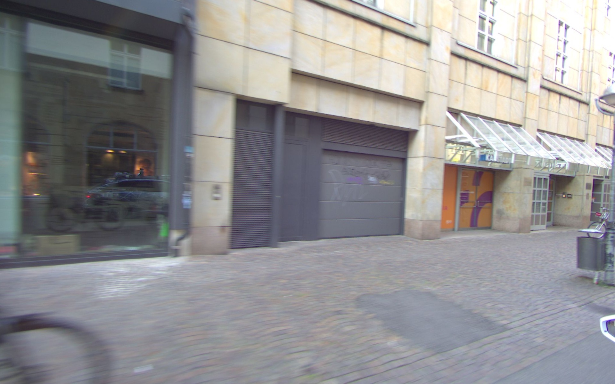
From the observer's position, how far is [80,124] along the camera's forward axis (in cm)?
1081

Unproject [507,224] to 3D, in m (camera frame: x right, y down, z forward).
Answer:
(7.56, 1.10, 12.07)

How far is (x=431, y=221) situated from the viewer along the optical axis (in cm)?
942

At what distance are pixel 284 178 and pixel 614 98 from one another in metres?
6.52

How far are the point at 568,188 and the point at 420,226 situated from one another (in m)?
10.5

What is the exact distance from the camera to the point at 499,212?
40.4 feet

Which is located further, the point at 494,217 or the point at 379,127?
the point at 494,217

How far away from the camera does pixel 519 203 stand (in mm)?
11803

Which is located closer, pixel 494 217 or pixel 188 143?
pixel 188 143

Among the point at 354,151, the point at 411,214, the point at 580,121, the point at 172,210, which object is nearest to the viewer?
the point at 172,210

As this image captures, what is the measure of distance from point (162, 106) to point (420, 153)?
6.83 meters

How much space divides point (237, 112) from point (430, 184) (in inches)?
232

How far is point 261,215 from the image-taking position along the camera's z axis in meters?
7.02

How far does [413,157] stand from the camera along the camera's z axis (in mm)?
9384

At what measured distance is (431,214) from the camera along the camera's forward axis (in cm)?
941

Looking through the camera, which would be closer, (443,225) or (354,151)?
(354,151)

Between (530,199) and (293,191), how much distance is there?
10991 millimetres

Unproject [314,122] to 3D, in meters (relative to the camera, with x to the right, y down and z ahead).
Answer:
(0.11, -1.74, 7.93)

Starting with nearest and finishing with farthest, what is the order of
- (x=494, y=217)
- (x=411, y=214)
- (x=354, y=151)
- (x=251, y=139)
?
(x=251, y=139), (x=354, y=151), (x=411, y=214), (x=494, y=217)

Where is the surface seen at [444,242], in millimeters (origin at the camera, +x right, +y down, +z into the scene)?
(3771, 1298, 8832)

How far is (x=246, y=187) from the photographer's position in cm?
684

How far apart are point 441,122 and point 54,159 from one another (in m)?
11.1

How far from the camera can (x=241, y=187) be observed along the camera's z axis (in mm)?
6833
